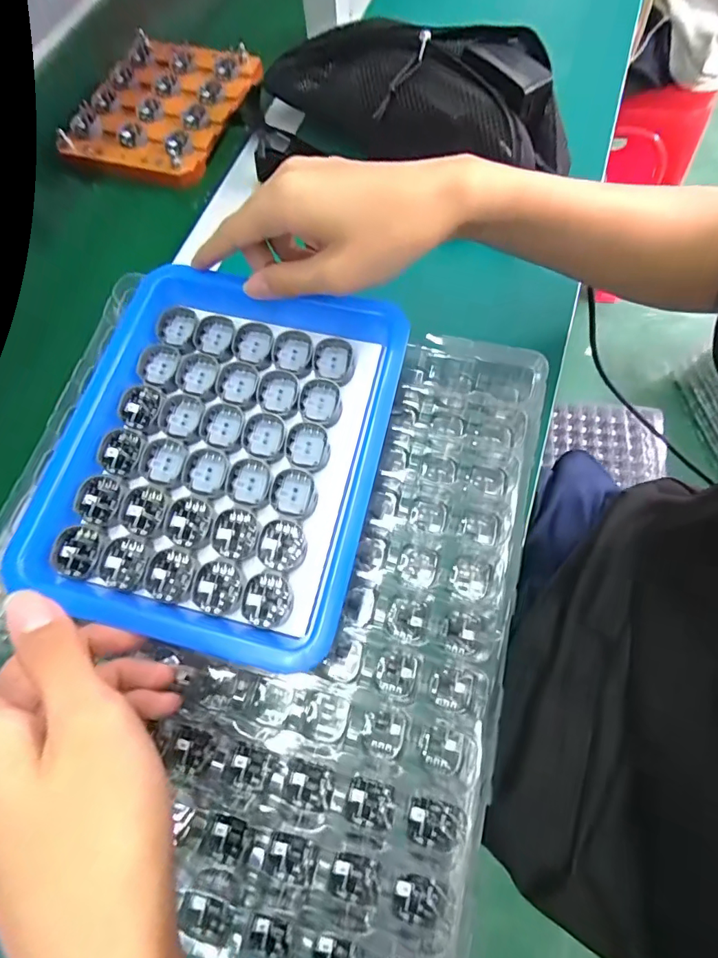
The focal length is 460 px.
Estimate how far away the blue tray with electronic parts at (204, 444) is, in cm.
26.6
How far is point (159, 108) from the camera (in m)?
0.461
